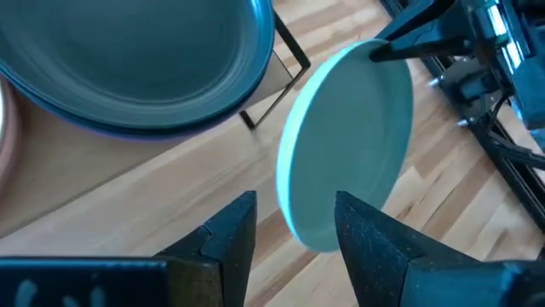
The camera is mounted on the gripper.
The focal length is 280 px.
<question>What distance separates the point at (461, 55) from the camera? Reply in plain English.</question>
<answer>I'd say 20.0 cm.</answer>
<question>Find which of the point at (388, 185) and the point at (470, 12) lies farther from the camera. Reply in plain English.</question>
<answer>The more distant is the point at (388, 185).</answer>
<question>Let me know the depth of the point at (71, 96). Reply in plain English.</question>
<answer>Looks like 17.0 cm.</answer>
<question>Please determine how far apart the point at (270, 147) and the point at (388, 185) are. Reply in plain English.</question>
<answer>That's roughly 18.4 cm.</answer>
